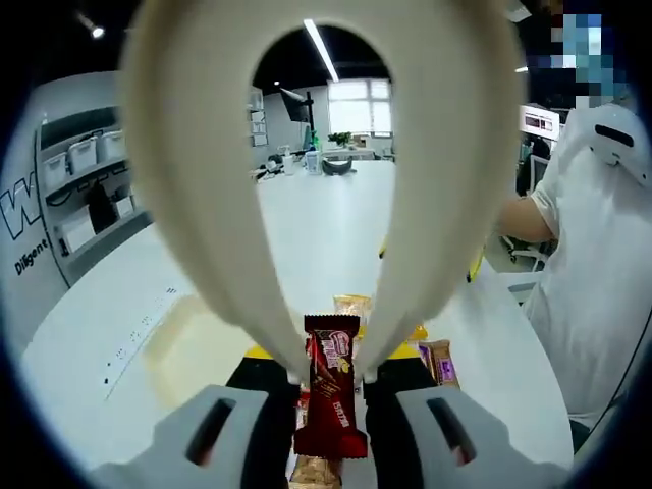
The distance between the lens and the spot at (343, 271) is 35 centimeters.
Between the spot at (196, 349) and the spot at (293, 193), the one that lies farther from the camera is the spot at (293, 193).
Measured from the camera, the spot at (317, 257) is 40 centimeters away.
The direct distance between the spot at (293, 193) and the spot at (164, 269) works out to 59 centimeters.
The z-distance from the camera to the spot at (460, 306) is 25 centimeters.
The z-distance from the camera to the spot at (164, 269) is 39 centimeters.
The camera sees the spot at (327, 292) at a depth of 31 centimeters.
